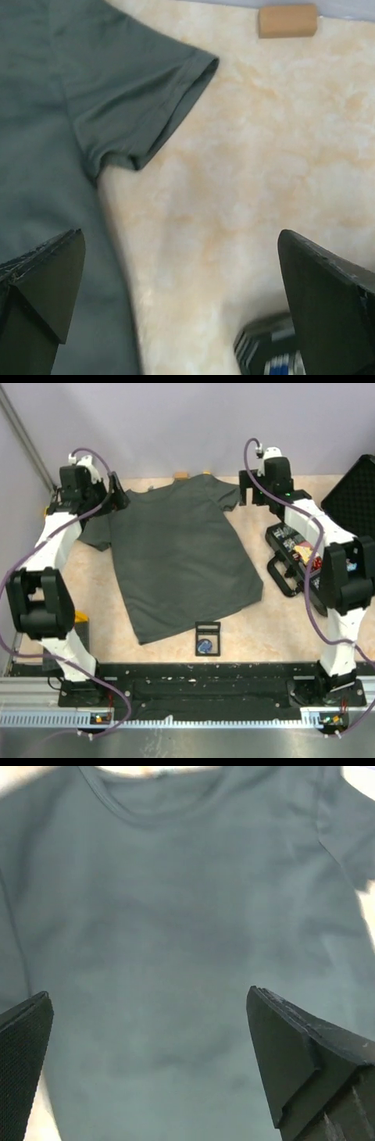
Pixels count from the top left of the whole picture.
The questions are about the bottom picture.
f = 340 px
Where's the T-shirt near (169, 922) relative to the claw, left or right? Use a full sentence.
Relative to my fingers, the T-shirt near (169, 922) is on my right.
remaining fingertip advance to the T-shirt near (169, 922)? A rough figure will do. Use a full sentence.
Along the tool axis, the T-shirt near (169, 922) sits beyond the tool tip by 0.17 m.
